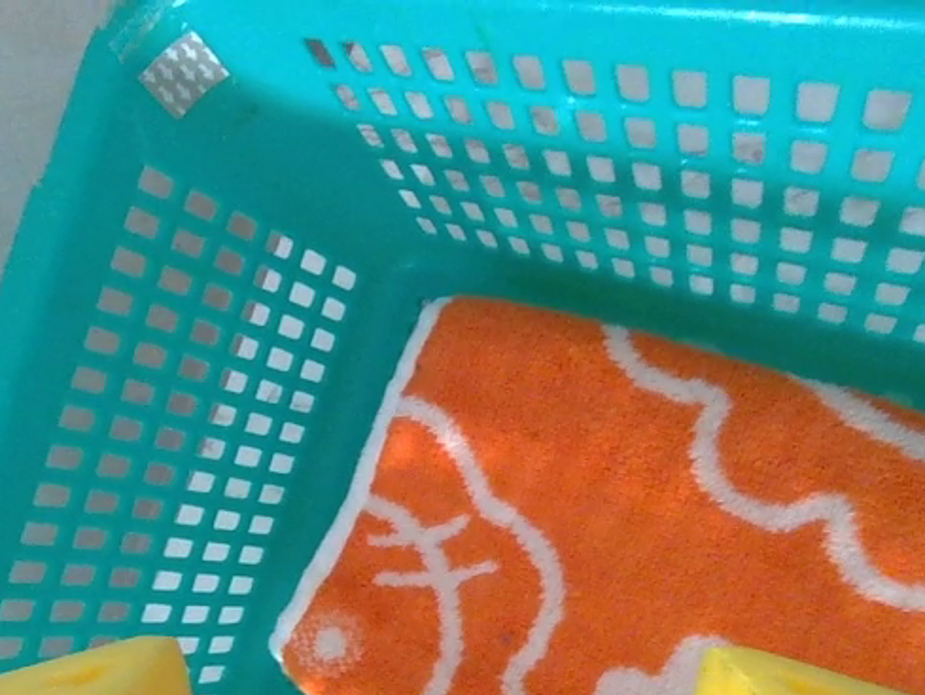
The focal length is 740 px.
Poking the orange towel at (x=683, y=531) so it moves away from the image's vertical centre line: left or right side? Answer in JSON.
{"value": "left"}
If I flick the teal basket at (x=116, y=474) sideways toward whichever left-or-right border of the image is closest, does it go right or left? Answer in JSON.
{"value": "left"}
